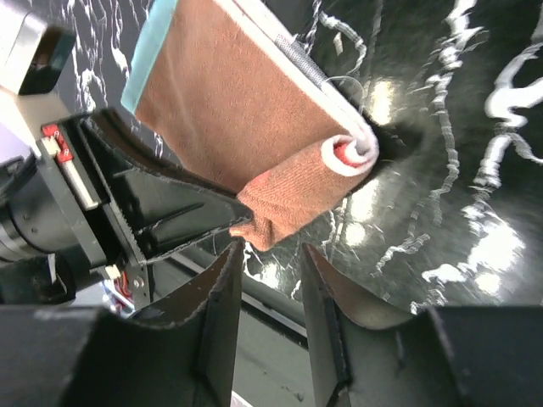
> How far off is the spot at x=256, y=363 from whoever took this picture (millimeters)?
338
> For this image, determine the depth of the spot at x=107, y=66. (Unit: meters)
0.357
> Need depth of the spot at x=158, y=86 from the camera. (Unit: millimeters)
291
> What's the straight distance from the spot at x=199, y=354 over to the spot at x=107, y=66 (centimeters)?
38.3
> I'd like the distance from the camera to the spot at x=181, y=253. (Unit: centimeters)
37.6
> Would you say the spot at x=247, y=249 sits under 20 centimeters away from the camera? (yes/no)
no
